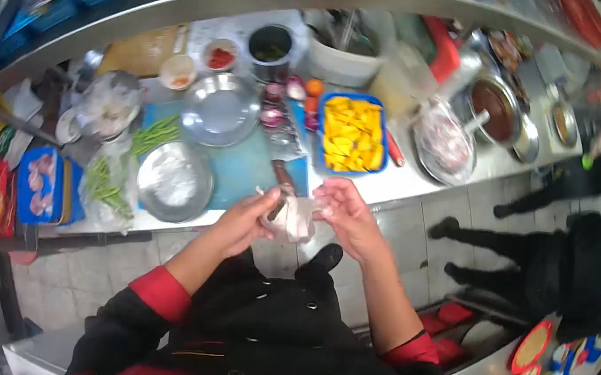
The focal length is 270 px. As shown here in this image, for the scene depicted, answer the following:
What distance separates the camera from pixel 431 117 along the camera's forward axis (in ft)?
2.099

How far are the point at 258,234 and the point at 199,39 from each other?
2.017 feet

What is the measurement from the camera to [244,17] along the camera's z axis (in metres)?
0.715

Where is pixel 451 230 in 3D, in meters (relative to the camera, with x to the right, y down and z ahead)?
(0.933, 0.284, 1.488)

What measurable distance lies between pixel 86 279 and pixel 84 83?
54.97 inches

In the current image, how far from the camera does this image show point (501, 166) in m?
0.759

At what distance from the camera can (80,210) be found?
0.582 m

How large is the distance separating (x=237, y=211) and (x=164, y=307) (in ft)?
0.653

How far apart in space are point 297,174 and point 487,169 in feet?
2.071

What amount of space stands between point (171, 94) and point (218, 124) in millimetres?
198

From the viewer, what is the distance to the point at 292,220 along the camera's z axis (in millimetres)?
413

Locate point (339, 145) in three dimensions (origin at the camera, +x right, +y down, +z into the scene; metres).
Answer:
(0.098, -0.105, 0.676)

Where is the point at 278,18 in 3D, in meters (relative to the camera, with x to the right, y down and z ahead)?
(-0.060, -0.503, 0.702)

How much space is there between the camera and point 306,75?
28.02 inches

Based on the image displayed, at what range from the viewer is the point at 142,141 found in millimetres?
638

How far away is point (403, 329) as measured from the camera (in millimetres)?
396

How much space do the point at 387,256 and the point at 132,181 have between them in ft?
2.121

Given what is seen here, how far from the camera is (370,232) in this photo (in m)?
0.419
